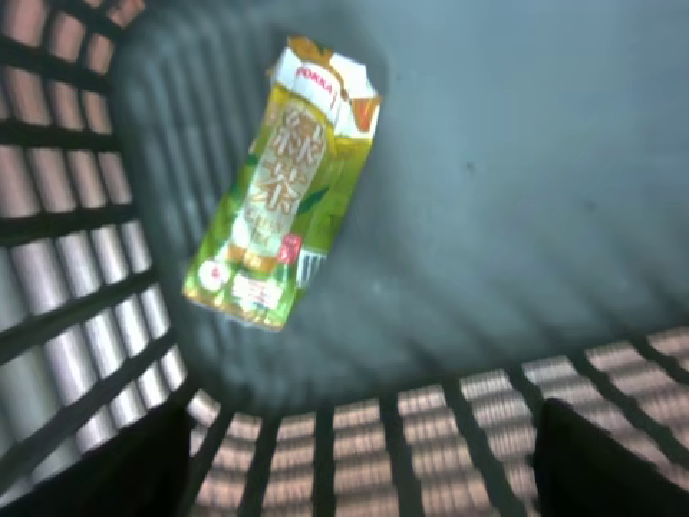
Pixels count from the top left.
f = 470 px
Q1. what depth is the surface at (124, 190) at
A: 7.7 cm B: 16.3 cm C: 11.2 cm D: 23.7 cm
A1. D

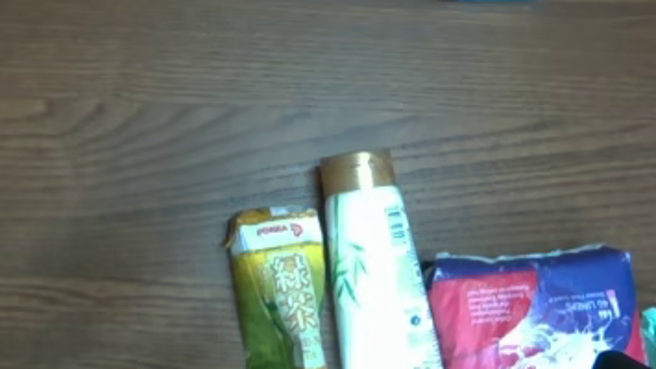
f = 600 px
Q2. what depth is the surface at (60, 135) at
A: 20.7 cm B: 39.7 cm
A2. B

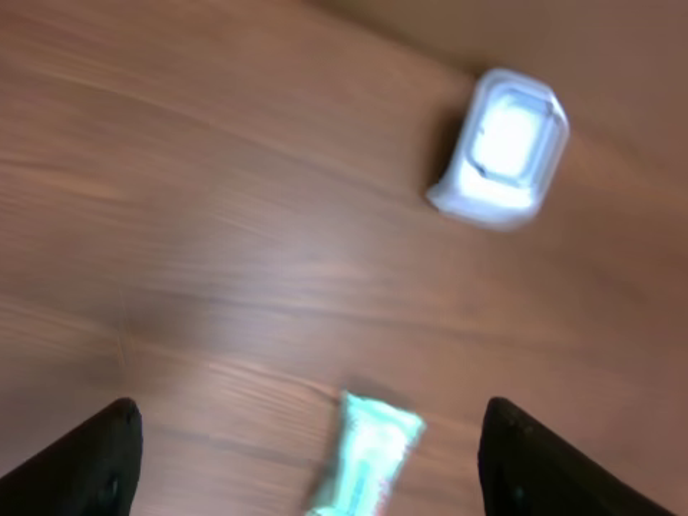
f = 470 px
Q3. what depth is the surface at (211, 417) at
A: 42.0 cm B: 29.0 cm C: 19.9 cm D: 61.0 cm
A3. A

